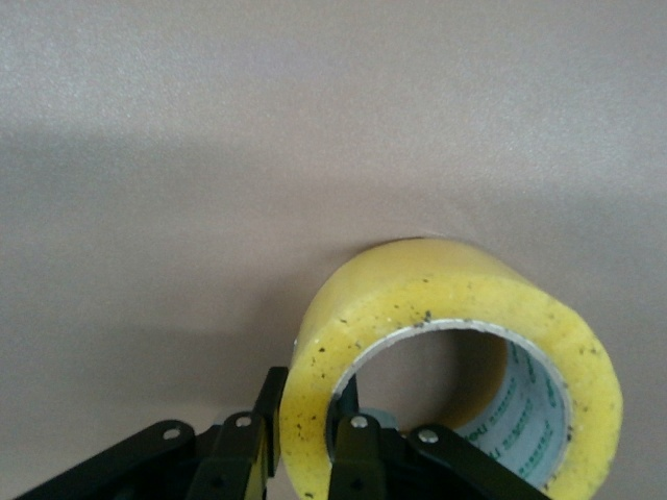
depth order the point at (486,153) vs the point at (455,463) - farther - The point at (486,153)
depth order the point at (75,438) vs the point at (101,144) - farther - The point at (75,438)
depth order the point at (261,300) vs the point at (183,468) - farther - The point at (261,300)
spatial distance the point at (469,168) to the point at (261,300) - 98 millimeters
the point at (469,168) depth (from camera) - 158 millimeters
the point at (75,438) → the point at (455,463) length - 165 millimeters
d(the point at (486,153), the point at (183,468)) - 147 millimeters
